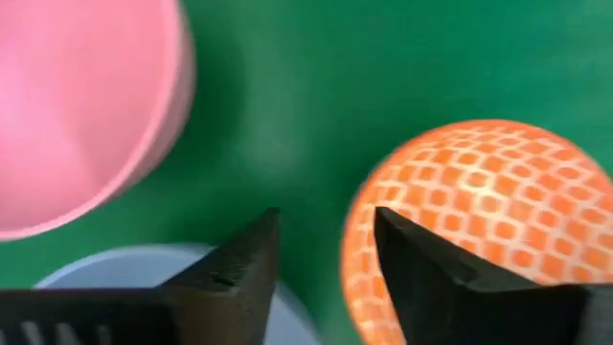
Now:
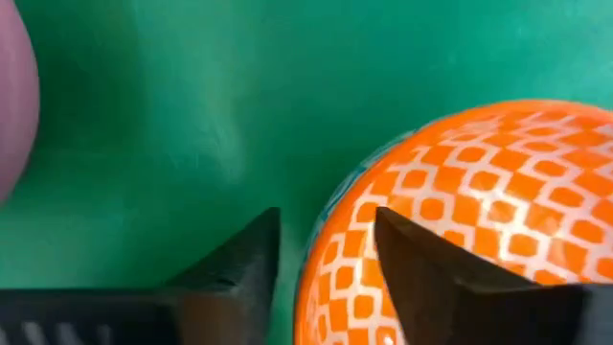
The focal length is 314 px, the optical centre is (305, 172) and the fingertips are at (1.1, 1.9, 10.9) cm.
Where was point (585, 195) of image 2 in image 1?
[548, 193]
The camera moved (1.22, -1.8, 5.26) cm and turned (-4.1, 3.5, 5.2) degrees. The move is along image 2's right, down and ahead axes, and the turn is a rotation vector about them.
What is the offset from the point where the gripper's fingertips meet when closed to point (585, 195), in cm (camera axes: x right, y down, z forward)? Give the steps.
Match in image 1: (548, 193)
Lens distortion: small
Corrected for the turn = (548, 193) rotated by (4.1, -3.5, -5.2) degrees = (519, 150)
Disparity in x = 519 - 585 = -66 px
Pixels from centre = 519 - 305 = 214 px
Depth = (focal length · move right - pixels from centre · move ahead) / disparity = (314 · 1.22 - 214 · 5.26) / (-66) = (383.08 - 1125.64) / (-66) = -742.56 / (-66) = 11.3 cm
Right of the camera = (x - centre x) · depth / focal length = (585 - 305) · 11.3 / 314 = 10.1 cm
Down from the camera = (y - centre y) · depth / focal length = (195 - 172) · 11.3 / 314 = 0.8 cm
Offset = (right, down, depth) - fingertips = (10.1, 0.8, 11.3) - (1.1, 1.9, 10.9) = (9.0, -1.1, 0.4) cm
Between the fingers? no
